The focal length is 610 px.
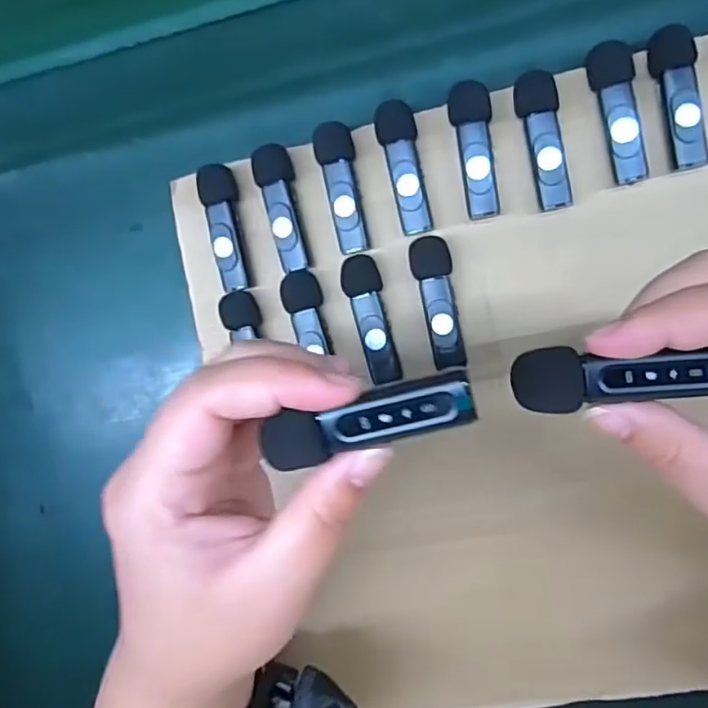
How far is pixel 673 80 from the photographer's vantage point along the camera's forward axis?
264mm

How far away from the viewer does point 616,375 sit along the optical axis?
0.589 ft

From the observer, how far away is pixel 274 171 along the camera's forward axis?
302 millimetres

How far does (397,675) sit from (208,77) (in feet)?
1.121

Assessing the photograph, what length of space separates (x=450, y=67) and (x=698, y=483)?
0.227 m

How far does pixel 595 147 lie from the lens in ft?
0.923

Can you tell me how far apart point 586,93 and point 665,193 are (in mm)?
60

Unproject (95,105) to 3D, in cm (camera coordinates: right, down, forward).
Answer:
(-14.4, -14.0, 33.8)

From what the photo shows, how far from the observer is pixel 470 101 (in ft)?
0.915

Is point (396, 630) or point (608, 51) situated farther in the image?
point (396, 630)

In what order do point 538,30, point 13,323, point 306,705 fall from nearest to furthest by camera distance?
point 306,705
point 538,30
point 13,323

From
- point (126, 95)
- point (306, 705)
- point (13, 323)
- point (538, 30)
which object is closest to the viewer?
point (306, 705)

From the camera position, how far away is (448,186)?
0.297 metres

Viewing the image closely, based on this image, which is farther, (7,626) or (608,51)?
(7,626)

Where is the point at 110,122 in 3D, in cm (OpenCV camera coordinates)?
(-13.4, -12.9, 33.6)

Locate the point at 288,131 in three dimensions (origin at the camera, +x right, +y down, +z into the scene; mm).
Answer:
(-34, -117, 314)

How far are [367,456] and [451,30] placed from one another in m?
0.233

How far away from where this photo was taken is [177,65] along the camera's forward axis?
1.093 ft

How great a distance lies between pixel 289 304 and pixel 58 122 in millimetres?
175

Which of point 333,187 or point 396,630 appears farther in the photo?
point 396,630

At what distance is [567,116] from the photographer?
0.926 ft

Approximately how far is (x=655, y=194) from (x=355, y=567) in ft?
0.836

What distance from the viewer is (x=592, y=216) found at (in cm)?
28.3
